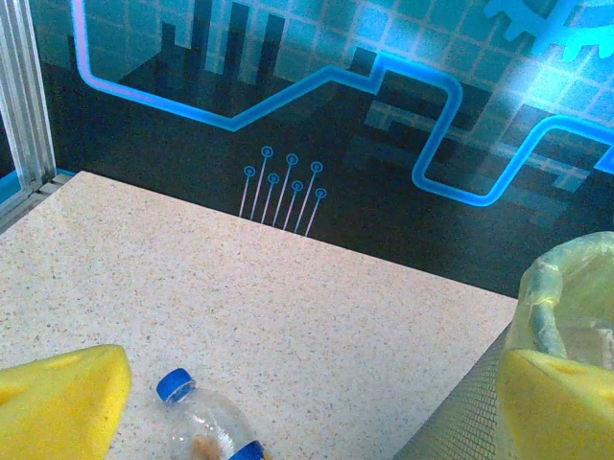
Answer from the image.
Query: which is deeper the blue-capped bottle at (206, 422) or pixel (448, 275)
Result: pixel (448, 275)
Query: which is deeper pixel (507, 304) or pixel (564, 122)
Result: pixel (507, 304)
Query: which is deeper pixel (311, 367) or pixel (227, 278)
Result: pixel (227, 278)
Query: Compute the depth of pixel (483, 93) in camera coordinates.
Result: about 45.0 cm
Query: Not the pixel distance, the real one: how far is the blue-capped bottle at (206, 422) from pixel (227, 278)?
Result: about 20.9 cm
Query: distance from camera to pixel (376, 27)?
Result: about 42.2 cm
